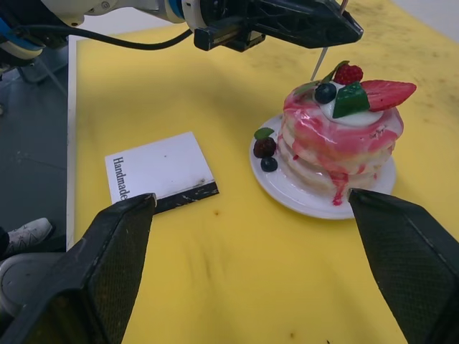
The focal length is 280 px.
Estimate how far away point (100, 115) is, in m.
0.301
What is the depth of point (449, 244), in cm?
6.4
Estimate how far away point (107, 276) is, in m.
0.064
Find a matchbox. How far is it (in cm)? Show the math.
Pixel: (160, 170)
Edge pixels: (109, 191), (206, 162)
Apparent size = √((206 − 109)² + (191 − 162)²) = 101 px
True size ≈ 8.5 cm
Depth = focal length × true size ÷ apparent size = 280 × 8.5 ÷ 101 = 23.6 cm
